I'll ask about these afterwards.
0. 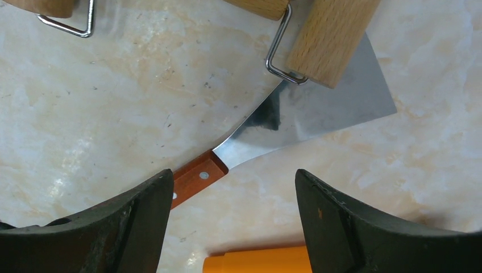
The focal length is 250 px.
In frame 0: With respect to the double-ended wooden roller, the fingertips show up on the left side of the frame.
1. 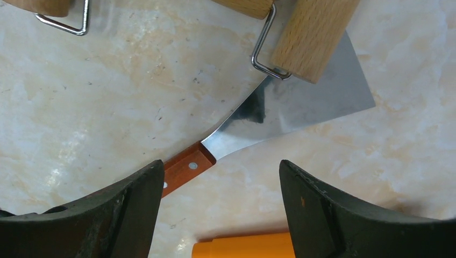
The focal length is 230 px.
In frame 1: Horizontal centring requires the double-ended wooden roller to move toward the left.
